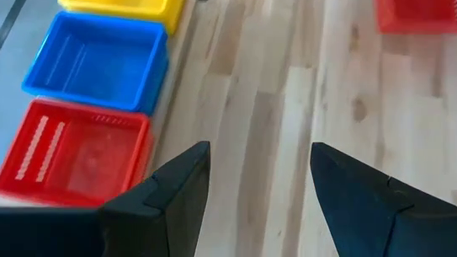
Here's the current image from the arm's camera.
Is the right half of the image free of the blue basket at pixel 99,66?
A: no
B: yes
B
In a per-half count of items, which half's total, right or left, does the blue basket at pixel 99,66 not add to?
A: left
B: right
B
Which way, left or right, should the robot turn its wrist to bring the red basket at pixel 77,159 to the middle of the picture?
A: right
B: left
B
